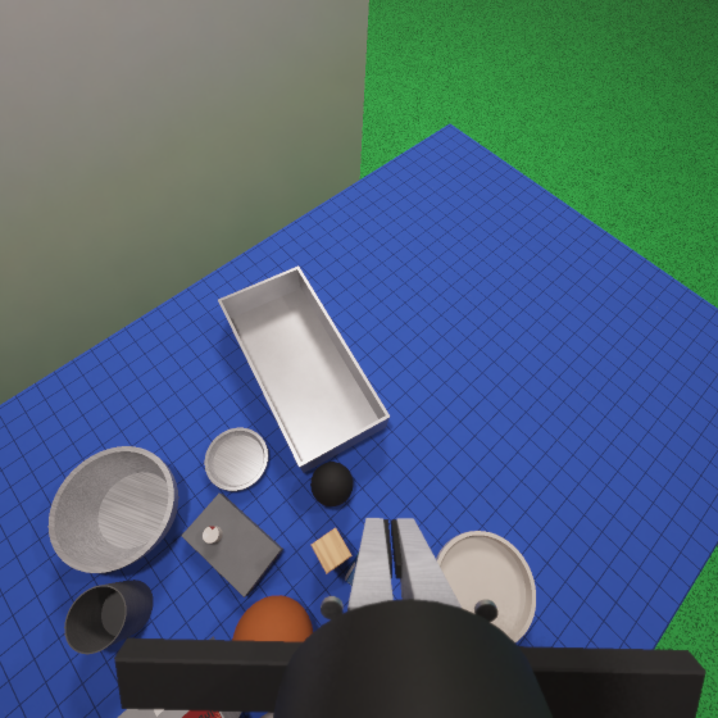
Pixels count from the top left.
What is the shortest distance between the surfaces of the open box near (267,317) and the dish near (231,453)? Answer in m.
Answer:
0.022
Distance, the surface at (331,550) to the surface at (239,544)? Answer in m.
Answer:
0.115
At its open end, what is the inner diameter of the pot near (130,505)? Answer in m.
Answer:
0.097
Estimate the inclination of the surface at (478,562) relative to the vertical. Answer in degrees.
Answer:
90
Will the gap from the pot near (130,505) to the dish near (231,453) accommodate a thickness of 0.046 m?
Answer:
No.
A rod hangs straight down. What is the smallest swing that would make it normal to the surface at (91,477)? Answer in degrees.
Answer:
75
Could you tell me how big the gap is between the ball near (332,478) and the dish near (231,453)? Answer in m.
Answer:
0.050
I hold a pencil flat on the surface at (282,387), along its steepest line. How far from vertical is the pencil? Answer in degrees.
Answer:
90
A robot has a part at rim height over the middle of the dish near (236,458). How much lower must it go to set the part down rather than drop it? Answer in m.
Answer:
0.010
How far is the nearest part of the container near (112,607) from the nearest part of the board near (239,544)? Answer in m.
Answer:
0.051
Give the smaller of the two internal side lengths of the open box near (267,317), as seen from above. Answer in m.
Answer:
0.096
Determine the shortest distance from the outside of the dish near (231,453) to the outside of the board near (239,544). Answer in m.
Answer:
0.005
